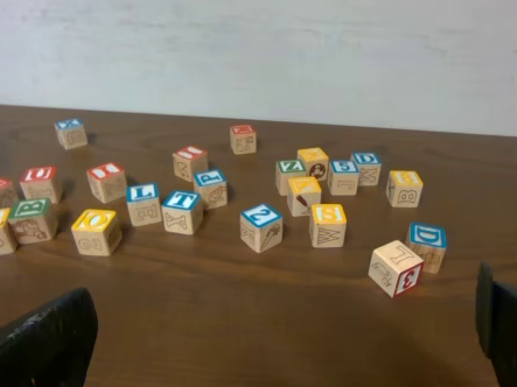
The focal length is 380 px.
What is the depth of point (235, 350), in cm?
26.7
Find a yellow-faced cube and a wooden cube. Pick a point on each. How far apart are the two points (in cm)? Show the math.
Yellow-faced cube: at (405, 181), depth: about 40.8 cm
Wooden cube: at (397, 265), depth: about 30.3 cm
Difference in the image plane: about 7.9 cm
Depth difference = 40.8 - 30.3 = 10.5 cm
Distance = sqrt(difference in the image plane^2 + depth difference^2) = sqrt(7.9^2 + 10.5^2) = 13.1 cm
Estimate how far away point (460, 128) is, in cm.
60.6
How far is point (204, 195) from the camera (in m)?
0.394
